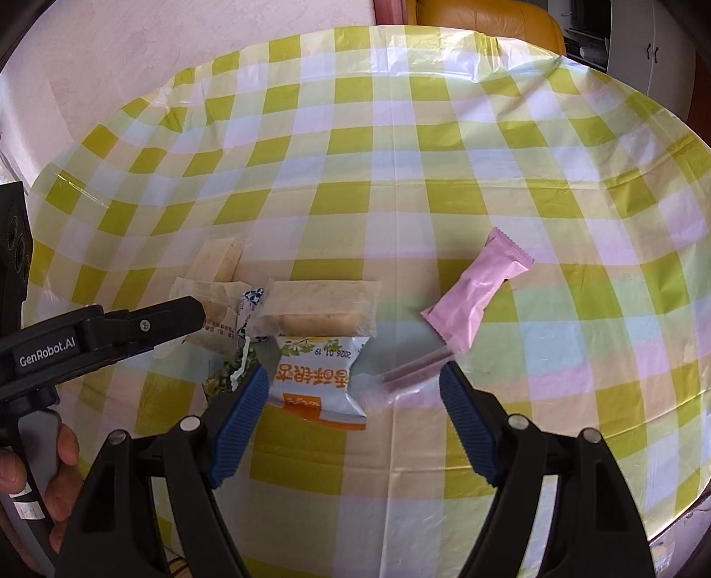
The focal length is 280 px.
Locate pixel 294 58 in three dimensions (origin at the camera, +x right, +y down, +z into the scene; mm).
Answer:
(-99, -375, 335)

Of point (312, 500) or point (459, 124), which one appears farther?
point (459, 124)

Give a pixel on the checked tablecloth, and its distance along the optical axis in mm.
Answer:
(402, 155), 297 mm

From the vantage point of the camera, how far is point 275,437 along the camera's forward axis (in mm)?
146

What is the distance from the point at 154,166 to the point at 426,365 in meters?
0.467

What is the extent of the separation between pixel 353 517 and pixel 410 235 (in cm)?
20.7

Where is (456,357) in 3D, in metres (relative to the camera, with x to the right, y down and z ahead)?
(0.062, 0.042, 0.162)

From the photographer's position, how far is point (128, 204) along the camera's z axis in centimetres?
30.1

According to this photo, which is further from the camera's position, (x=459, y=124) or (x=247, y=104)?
(x=247, y=104)

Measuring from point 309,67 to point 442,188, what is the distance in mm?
310

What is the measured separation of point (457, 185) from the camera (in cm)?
25.9

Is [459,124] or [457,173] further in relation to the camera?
[459,124]

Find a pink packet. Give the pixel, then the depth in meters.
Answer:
[476, 296], 0.161 meters

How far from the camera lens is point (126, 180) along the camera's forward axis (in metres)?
0.306

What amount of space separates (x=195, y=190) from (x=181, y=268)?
14.7 centimetres

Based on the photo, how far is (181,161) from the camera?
1.147 ft

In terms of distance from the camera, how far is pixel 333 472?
0.131 meters

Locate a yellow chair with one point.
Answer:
(488, 18)

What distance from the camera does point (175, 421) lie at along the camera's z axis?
154mm

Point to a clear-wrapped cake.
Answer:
(321,309)

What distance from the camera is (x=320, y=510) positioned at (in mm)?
118
